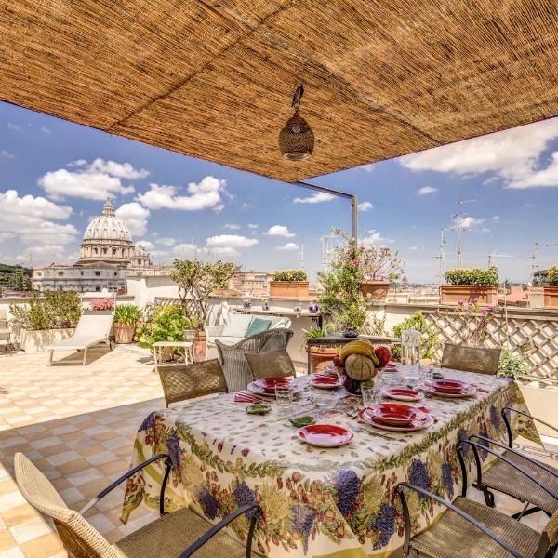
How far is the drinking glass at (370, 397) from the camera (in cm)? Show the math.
Edges: (365, 386), (365, 406)
Real span ~ 8.5 cm
Span in the image = 406 - 386 = 20 px
Focal length ~ 410 px
Distance from the camera = focal length * real span / span in the image = 410 * 8.5 / 20 = 174.2 cm
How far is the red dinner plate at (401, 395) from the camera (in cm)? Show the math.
Edges: (382, 393), (420, 396)
Real span ~ 17.4 cm
Span in the image = sqrt((420 - 382)**2 + (396 - 393)**2) = 38 px
Distance from the camera = focal length * real span / span in the image = 410 * 17.4 / 38 = 187.7 cm
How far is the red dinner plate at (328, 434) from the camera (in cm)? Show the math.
Edges: (298, 435), (353, 435)
Real span ~ 18.5 cm
Span in the image = 353 - 298 = 55 px
Distance from the camera = focal length * real span / span in the image = 410 * 18.5 / 55 = 137.9 cm
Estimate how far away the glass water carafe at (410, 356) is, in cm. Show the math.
Edges: (410, 330), (410, 376)
Real span ~ 27.8 cm
Span in the image = 376 - 330 = 46 px
Distance from the camera = focal length * real span / span in the image = 410 * 27.8 / 46 = 247.8 cm
